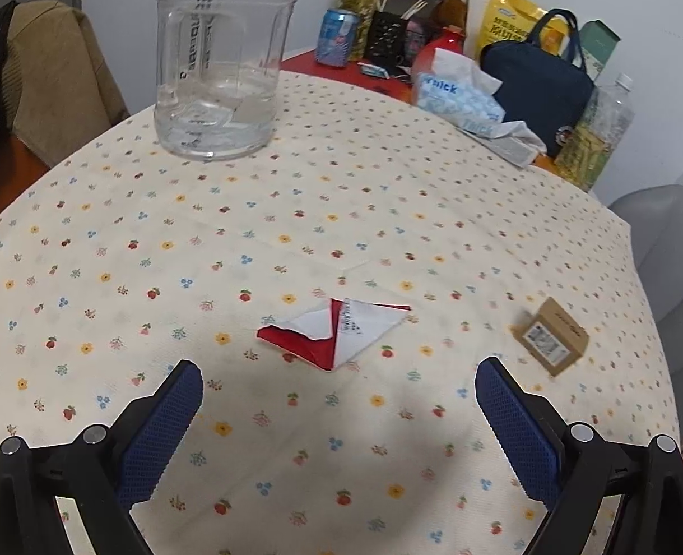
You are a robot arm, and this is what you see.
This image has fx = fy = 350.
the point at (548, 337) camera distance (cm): 20.5
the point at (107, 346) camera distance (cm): 15.4
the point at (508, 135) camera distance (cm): 51.7
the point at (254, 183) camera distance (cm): 27.1
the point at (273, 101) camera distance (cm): 28.8
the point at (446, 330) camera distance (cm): 21.8
